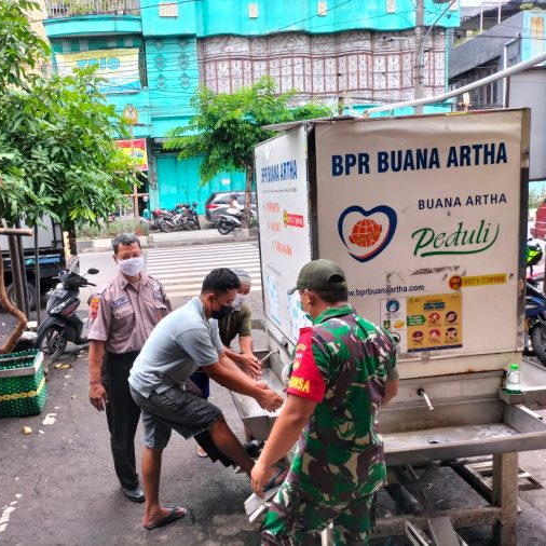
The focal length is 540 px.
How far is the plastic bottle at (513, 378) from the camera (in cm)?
286.3
